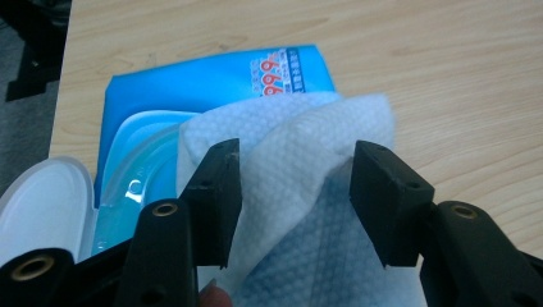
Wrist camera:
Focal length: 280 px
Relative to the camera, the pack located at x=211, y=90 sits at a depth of 0.131 m.
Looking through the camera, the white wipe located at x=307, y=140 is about 0.101 m away.
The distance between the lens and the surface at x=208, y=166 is 0.083 m.
